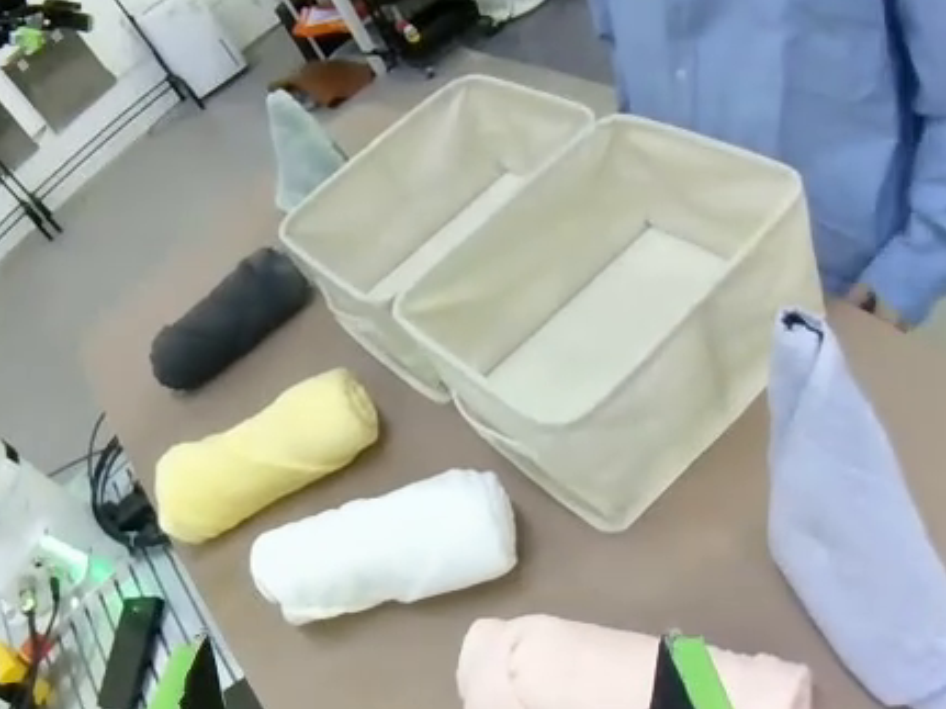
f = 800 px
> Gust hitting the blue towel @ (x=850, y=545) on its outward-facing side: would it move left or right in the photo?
left
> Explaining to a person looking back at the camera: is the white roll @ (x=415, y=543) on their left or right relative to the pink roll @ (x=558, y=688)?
right
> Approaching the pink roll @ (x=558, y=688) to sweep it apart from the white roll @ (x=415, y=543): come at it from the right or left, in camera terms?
left
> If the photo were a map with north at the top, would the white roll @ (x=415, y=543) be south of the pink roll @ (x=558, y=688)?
no
